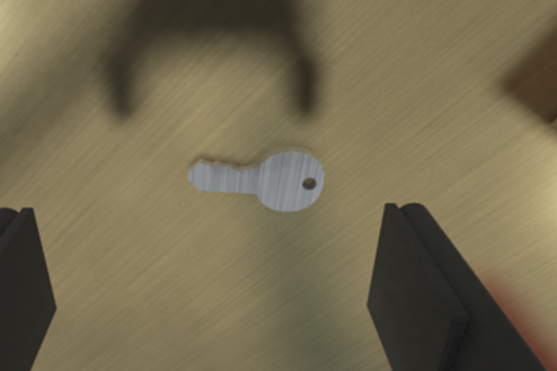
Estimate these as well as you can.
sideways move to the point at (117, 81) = Left: 0.9 inches
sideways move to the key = Right: 0.6 inches
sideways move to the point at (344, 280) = Right: 1.6 inches
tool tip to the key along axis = 1.7 inches
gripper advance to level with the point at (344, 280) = 1.9 inches
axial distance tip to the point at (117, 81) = 1.8 inches
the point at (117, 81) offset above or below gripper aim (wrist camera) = Up: 0.8 inches
